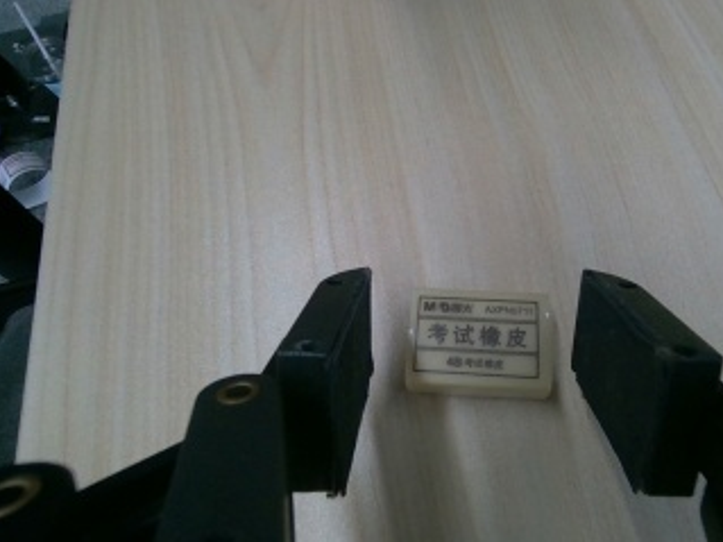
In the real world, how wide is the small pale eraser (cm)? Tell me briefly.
Edge to edge, the small pale eraser spans 3 cm.
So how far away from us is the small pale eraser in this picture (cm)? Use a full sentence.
The scene depth at the small pale eraser is 11 cm.
